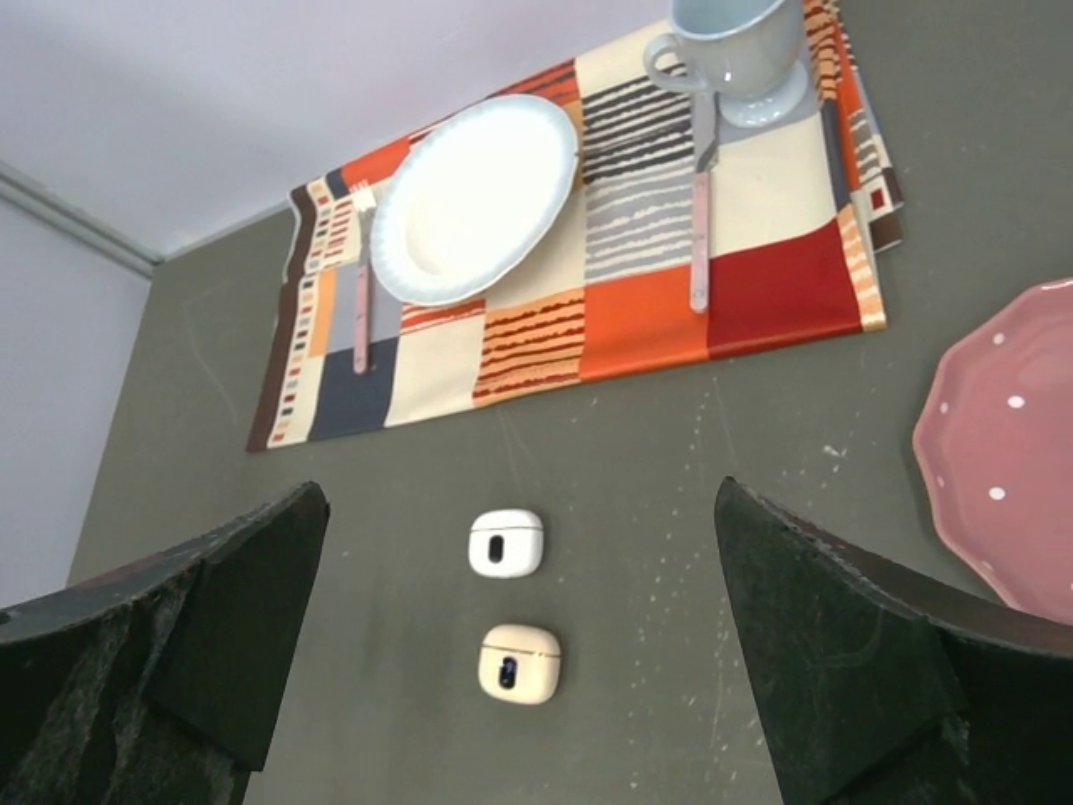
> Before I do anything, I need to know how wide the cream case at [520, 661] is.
Somewhere near 5.3cm.
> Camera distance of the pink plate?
The camera is 32.8cm from the pink plate.
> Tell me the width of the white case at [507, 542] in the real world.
About 5.4cm, judging by the image.
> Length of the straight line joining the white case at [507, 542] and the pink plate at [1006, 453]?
Around 28.5cm, point to point.
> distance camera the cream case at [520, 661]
Close to 39.8cm.
